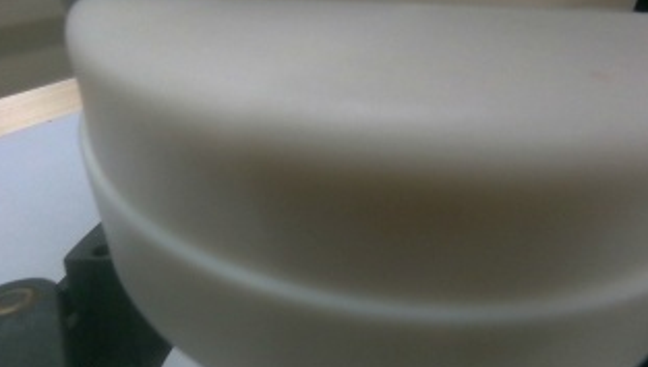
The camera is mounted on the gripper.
**What's the spatial distance between the spot at <92, 202> and the spot at <52, 142> in centimetres? Roughly is fine. Tell me briefly.**
6 cm

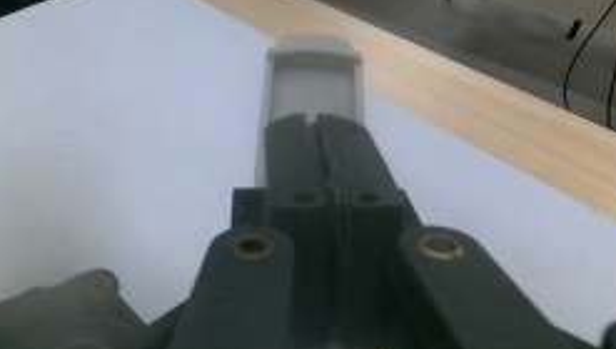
**What's the spatial distance between the spot at <173, 175> and the spot at <495, 53> in centimetres? Roughly is fine. Tell me briefly.**
150 cm

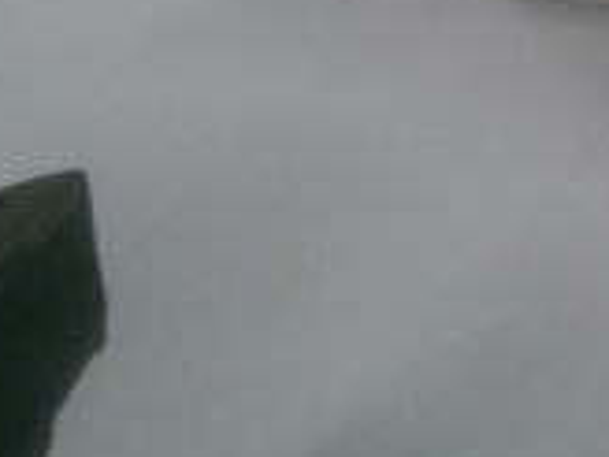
**What's the spatial distance between the spot at <232, 31> and the spot at <603, 410> in centimetres? Roughly is fine. Tell me briefly.**
15 cm

